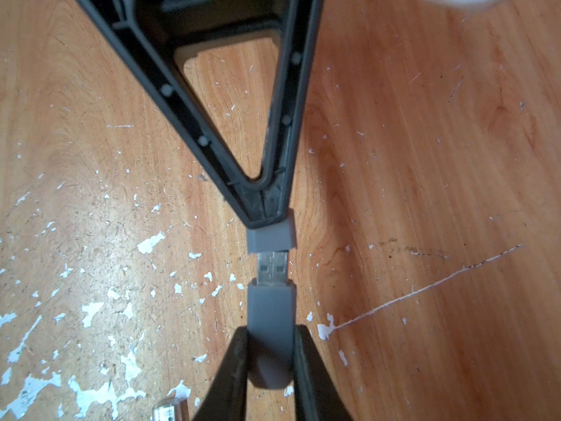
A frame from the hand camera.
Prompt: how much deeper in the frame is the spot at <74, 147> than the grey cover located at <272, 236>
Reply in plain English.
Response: By about 9.2 cm.

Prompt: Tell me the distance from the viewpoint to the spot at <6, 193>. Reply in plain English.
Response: It's roughly 17.0 cm from the lens.

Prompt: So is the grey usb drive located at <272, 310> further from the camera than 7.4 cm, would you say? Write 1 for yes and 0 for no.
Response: 1

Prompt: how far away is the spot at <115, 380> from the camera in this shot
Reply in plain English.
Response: About 15.5 cm from the camera.

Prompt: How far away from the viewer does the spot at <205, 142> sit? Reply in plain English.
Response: Roughly 7.4 cm.

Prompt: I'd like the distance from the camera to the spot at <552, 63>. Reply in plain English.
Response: It's roughly 24.9 cm from the lens.

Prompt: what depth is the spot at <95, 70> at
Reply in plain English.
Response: The spot at <95, 70> sits about 19.6 cm away.

